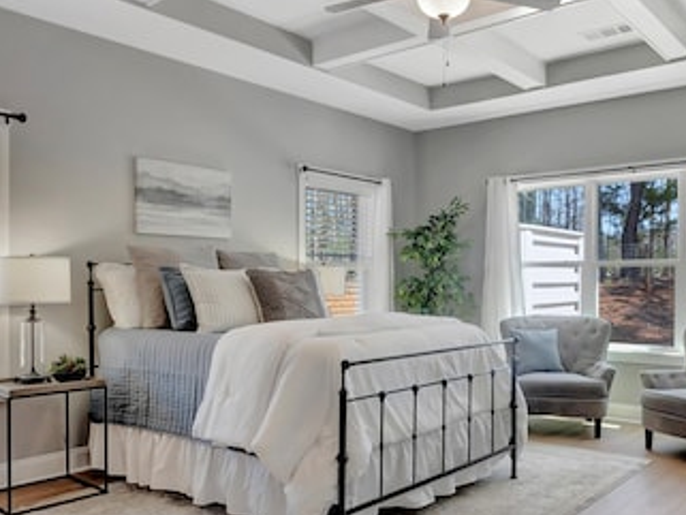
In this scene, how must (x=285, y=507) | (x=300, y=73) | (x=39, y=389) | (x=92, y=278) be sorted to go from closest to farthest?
1. (x=285, y=507)
2. (x=39, y=389)
3. (x=92, y=278)
4. (x=300, y=73)

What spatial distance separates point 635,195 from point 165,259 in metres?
3.79

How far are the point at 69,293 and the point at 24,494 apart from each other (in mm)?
1123

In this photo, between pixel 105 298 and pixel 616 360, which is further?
pixel 616 360

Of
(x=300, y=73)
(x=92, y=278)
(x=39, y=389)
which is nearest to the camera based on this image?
(x=39, y=389)

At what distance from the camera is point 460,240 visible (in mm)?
6624

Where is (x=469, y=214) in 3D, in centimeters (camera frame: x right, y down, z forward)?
(123, -41, 659)

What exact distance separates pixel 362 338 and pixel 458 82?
3.58 m

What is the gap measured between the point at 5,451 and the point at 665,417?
408 cm

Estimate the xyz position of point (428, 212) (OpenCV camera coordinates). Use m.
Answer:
(0.88, -0.44, 6.92)

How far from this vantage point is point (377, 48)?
471 cm

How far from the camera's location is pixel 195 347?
3594mm

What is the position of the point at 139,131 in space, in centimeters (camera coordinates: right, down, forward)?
(-132, -82, 477)

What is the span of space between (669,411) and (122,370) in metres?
3.45

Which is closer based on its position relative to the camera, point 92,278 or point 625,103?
point 92,278

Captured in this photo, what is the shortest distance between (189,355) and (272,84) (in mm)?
2659

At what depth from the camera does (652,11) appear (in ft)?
13.2

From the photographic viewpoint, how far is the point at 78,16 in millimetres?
4246

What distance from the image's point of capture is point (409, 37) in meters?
4.53

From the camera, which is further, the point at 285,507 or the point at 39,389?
the point at 39,389

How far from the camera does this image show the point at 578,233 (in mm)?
5991

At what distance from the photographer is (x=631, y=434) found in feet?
16.3

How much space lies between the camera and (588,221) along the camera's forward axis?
5910mm
